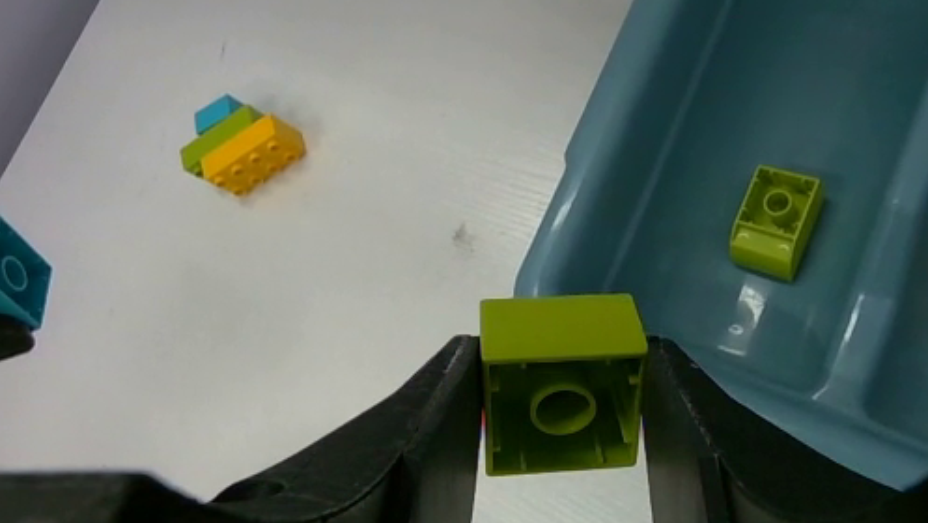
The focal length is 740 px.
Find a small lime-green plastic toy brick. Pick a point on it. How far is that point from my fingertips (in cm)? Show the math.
Where the fingertips would meet: pixel (561, 354), depth ~ 14.9 cm
Small lime-green plastic toy brick: pixel (561, 357), depth ~ 13.6 cm
Forward = object depth - fingertip depth = 13.6 - 14.9 = -1.3 cm
Right of the fingertips ~ 0.0 cm
Down from the fingertips ~ -0.1 cm
Distance = sqrt(forward**2 + right**2 + down**2) = sqrt((-1.3)**2 + 0.0**2 + (-0.1)**2) = 1.3 cm
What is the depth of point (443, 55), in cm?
49.5
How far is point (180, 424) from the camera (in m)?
0.489
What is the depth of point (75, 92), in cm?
64.9
